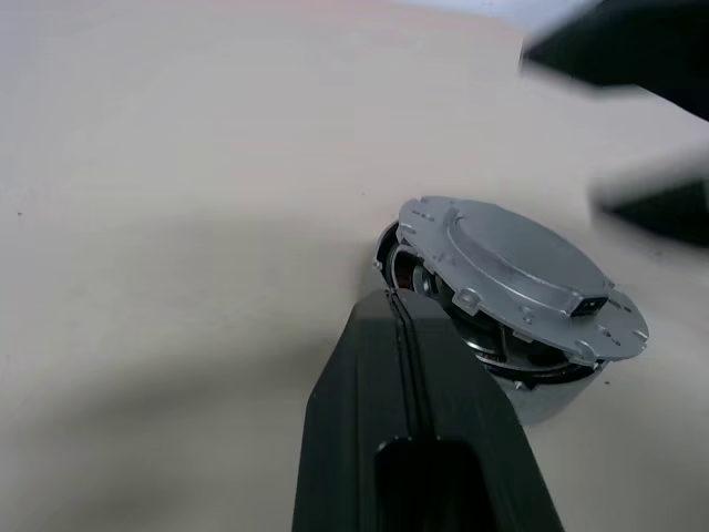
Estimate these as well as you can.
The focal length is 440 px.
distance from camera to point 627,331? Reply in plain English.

Point 627,331 appears at a camera distance of 144 mm.

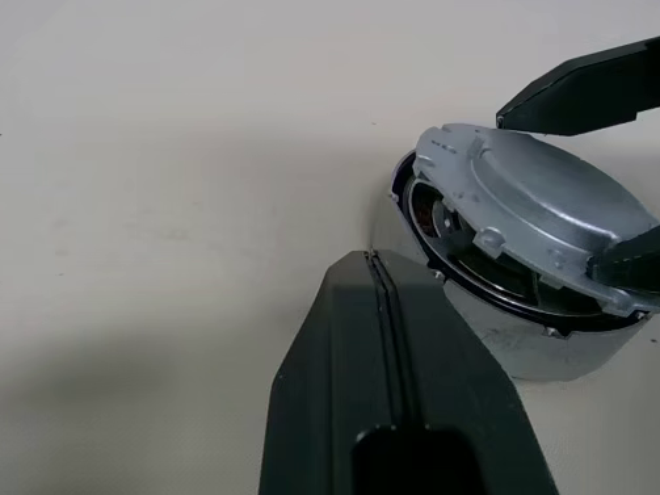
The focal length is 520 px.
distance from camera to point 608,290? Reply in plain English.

Point 608,290 appears at a camera distance of 138 mm.

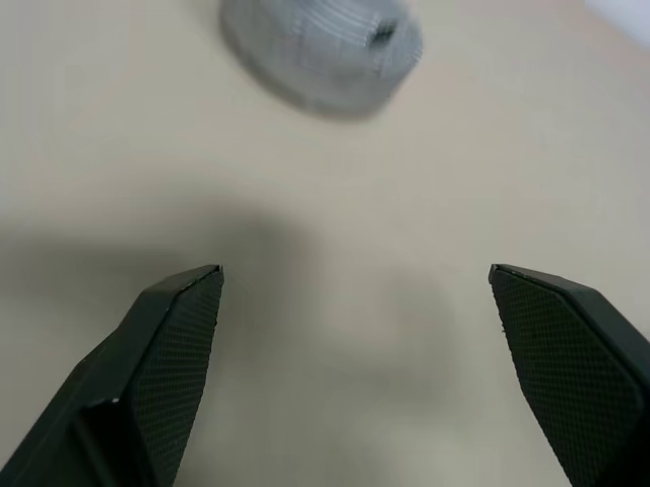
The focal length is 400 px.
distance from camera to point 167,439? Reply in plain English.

Point 167,439 appears at a camera distance of 66 mm.

